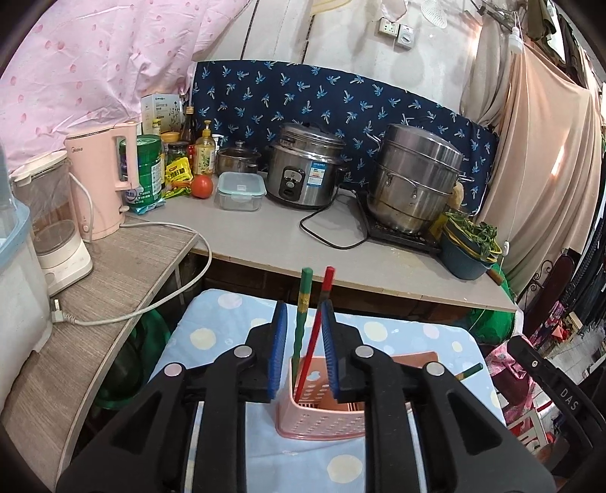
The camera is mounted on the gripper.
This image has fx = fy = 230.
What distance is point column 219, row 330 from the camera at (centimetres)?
It's about 37.4 cm away.

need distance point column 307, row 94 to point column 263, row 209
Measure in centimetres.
It comes to 51.3 cm.

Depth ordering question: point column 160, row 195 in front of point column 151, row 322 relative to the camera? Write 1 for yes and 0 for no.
0

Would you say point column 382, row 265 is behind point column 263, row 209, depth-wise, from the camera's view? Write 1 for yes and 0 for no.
0

